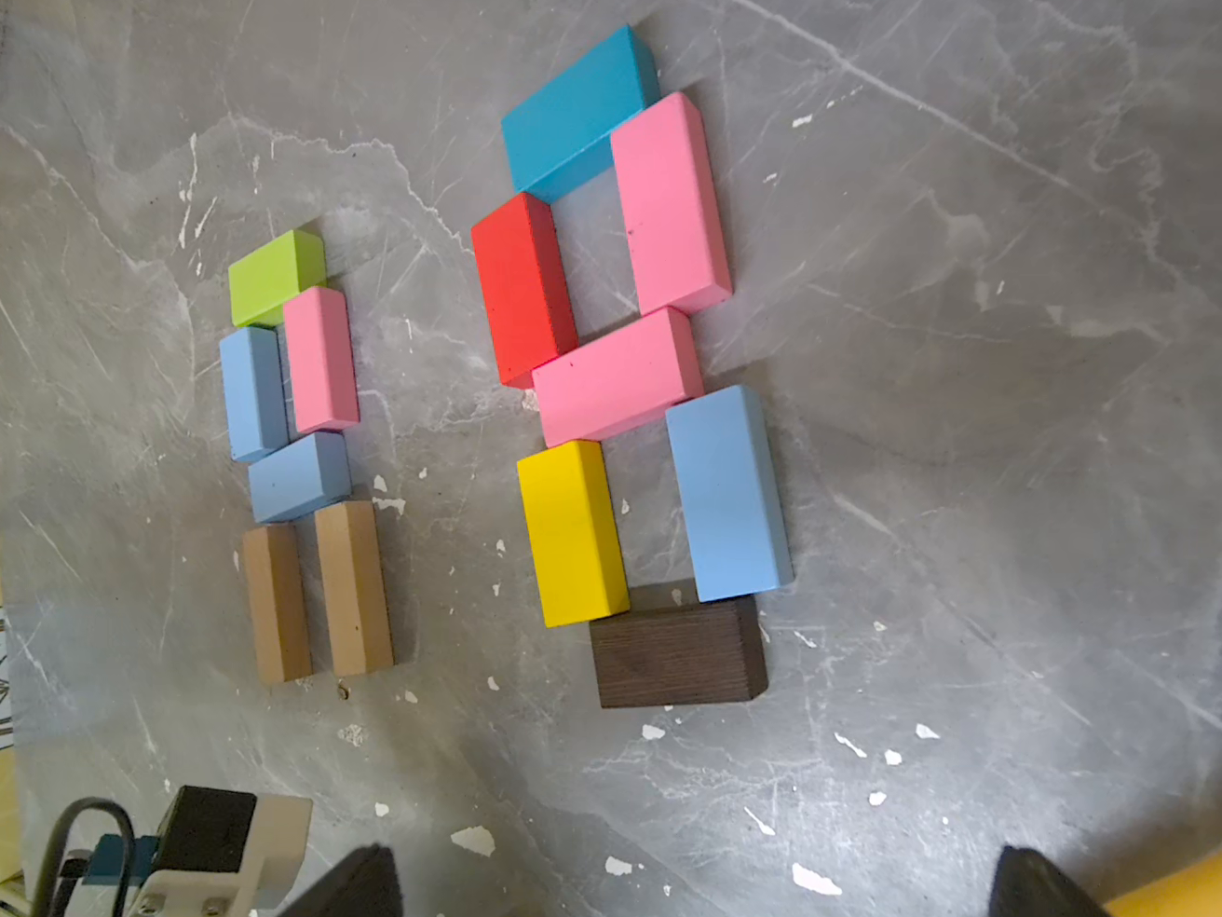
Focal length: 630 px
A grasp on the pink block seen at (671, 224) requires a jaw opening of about 31 millimetres.
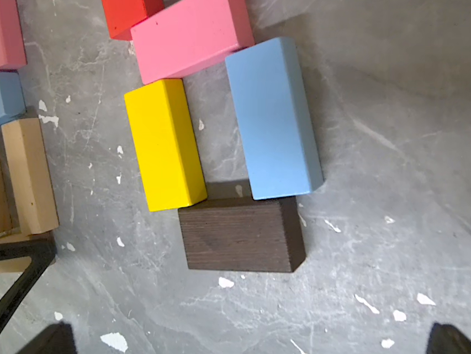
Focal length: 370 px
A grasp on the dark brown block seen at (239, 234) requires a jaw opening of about 31 millimetres.
